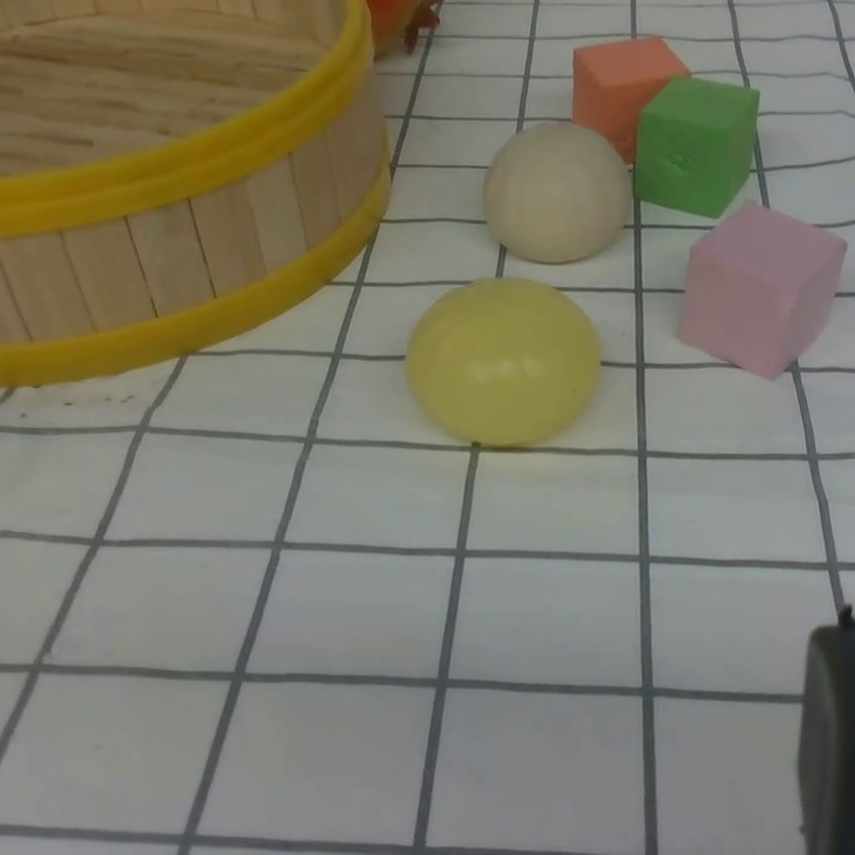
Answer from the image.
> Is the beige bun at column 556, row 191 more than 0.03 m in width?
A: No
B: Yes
B: Yes
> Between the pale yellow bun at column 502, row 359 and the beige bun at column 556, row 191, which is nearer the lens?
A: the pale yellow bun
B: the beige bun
A: the pale yellow bun
